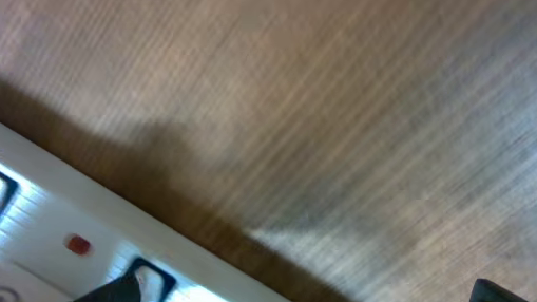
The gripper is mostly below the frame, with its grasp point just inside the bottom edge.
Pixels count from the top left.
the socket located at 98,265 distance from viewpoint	0.10 m
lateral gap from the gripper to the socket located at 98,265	left by 0.06 m
